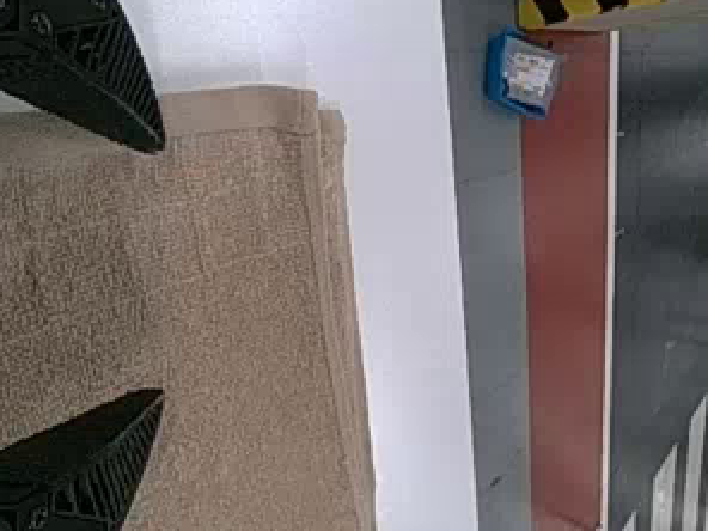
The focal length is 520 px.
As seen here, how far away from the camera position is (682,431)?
4.153 m

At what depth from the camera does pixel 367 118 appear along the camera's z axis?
278 mm

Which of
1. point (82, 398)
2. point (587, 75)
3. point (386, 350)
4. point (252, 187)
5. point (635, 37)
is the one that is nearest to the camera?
point (82, 398)

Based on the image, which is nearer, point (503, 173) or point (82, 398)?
point (82, 398)

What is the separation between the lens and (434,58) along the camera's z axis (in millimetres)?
305

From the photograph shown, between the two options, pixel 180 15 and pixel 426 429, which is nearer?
pixel 180 15

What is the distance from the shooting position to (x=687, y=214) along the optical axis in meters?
3.613

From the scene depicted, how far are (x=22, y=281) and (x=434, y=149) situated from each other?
0.743ft

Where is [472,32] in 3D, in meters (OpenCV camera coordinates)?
(0.378, -0.742, 1.642)

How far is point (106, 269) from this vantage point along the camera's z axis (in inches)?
7.81

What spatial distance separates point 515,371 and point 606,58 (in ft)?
4.989

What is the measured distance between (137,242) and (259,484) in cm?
13.6

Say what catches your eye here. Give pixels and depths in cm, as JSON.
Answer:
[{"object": "towel", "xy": [237, 285], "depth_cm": 23.7}]

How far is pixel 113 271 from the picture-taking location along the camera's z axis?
20.0 centimetres

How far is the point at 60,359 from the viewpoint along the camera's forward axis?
0.191m

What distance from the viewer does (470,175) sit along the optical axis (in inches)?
68.00

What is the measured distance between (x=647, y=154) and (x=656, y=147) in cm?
16.0

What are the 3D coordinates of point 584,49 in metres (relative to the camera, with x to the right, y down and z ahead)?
(1.001, -0.938, 2.219)
